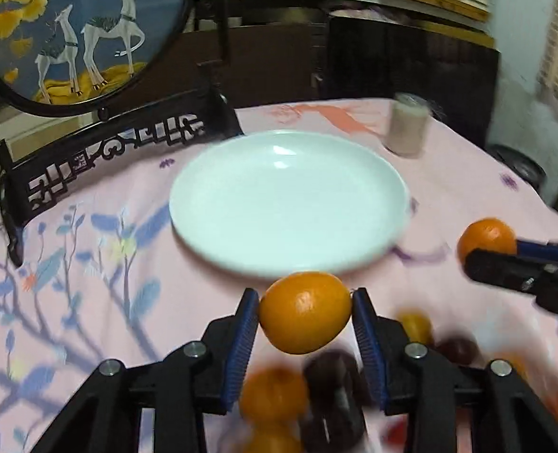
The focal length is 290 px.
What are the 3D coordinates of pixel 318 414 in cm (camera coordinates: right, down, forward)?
(2.2, 11.6, 15.2)

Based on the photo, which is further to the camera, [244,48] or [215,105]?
[244,48]

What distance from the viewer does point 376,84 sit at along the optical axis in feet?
3.457

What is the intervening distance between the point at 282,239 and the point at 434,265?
0.156m

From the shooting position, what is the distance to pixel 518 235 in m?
0.280

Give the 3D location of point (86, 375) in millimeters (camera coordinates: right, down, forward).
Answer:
(-160, 121, 178)

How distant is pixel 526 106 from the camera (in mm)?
1014

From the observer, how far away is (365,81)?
1039mm

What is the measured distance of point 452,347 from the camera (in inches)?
6.51

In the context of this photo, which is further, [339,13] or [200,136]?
[339,13]

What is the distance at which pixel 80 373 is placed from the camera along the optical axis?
7.01 inches

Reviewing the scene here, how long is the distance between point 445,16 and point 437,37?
0.748ft

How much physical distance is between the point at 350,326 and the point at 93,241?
11.15 inches

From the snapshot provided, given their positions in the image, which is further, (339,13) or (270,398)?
(339,13)

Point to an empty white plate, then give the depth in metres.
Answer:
(228,223), 0.306 metres

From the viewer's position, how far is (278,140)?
0.402 meters

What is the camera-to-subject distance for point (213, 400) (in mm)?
66

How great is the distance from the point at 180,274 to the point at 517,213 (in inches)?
16.99
